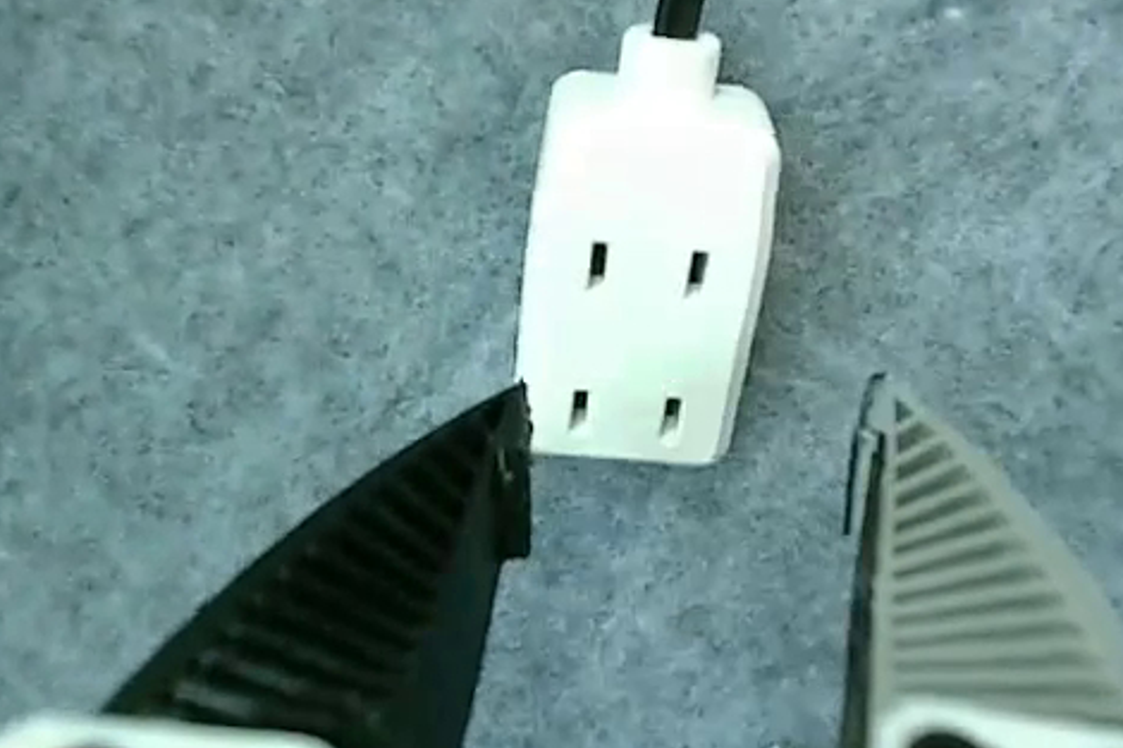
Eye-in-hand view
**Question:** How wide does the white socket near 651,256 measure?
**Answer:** 29 millimetres

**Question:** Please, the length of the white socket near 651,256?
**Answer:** 54 millimetres

